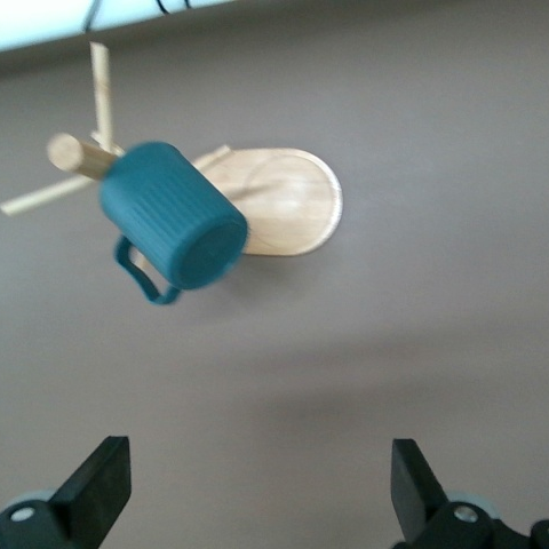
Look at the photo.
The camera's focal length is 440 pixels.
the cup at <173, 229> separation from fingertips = 19.8 cm.
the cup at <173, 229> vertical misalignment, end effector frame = 8.4 cm up.
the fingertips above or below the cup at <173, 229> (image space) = Below.
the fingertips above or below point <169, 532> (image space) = Above.
